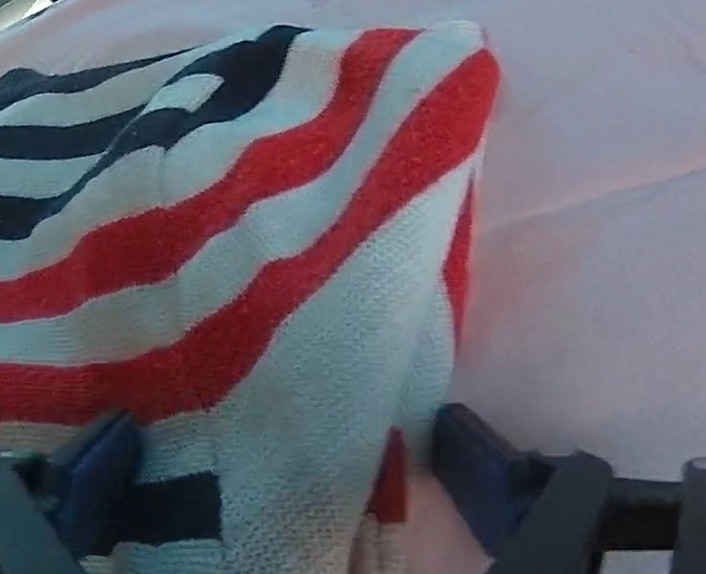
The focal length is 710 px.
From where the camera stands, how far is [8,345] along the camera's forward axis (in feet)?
0.585

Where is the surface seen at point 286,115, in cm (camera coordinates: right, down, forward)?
(-1.8, -4.6, 18.7)

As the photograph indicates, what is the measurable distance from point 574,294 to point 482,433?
5.5 centimetres

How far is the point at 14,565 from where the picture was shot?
0.064 m

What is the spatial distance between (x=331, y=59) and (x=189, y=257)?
0.073 meters

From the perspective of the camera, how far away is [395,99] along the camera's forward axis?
173mm

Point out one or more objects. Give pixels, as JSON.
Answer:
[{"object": "sweater", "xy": [164, 256]}]

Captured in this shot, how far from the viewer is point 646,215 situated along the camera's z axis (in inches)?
6.27

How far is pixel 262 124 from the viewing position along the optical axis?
187mm

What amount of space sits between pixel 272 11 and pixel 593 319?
0.206 metres

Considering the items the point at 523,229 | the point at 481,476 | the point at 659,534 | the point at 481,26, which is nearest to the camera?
the point at 659,534

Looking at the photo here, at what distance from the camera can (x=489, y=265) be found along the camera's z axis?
0.173 metres

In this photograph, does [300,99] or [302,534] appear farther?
[300,99]

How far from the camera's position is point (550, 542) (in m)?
0.074

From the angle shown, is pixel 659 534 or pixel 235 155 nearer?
pixel 659 534

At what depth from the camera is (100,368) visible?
0.528 feet

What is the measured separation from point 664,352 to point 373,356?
64 mm

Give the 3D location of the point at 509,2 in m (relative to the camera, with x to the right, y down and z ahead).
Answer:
(0.054, -0.095, 0.223)
